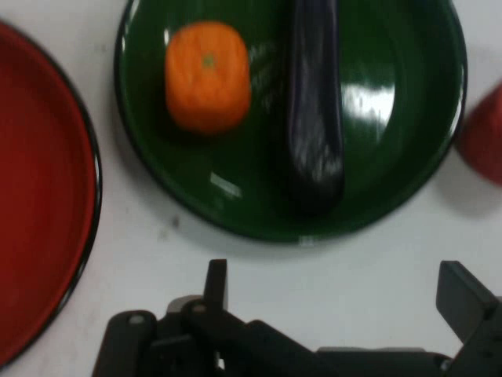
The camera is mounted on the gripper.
> Quick check: width of the orange?
0.050 m.
> Estimate how far the orange at [208, 76] lies from the eggplant at [314, 126] in the physical scene.
0.070 m.
